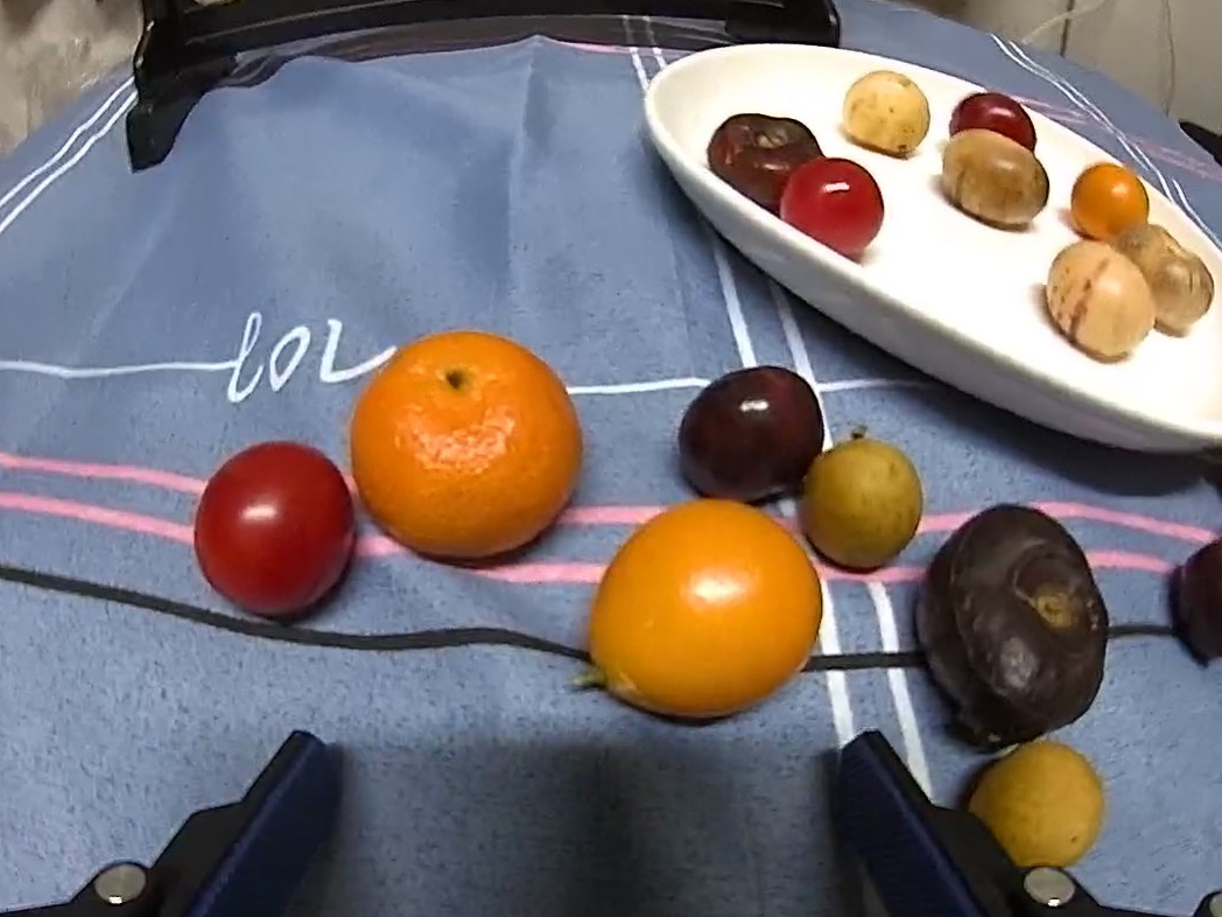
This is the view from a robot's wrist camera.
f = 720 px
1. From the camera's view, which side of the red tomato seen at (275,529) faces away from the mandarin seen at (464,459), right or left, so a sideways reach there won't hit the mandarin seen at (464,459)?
Left
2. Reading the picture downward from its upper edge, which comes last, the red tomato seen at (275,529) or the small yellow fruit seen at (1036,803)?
The small yellow fruit
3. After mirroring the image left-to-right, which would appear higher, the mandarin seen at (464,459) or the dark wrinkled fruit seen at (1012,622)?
The mandarin
